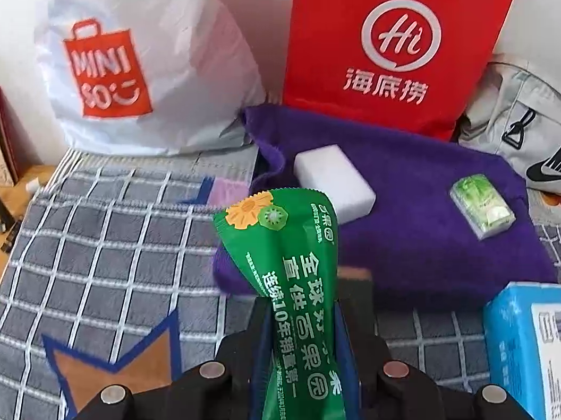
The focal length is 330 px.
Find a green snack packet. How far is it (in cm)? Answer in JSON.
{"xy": [294, 313], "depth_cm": 11.7}
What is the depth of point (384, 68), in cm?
31.8
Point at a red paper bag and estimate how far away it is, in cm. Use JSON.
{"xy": [392, 27], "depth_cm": 27.7}
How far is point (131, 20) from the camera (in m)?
0.187
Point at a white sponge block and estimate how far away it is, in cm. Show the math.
Position in the image: (337, 181)
Edge pixels: (307, 150), (360, 217)
Span in pixels = sqrt((360 - 307)^2 + (217 - 150)^2) = 85 px
Real span ≈ 8.8 cm
Depth = focal length * real span / span in pixels = 330 * 8.8 / 85 = 34.2 cm
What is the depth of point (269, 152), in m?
0.314
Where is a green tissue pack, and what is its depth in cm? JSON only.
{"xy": [483, 207], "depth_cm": 33.8}
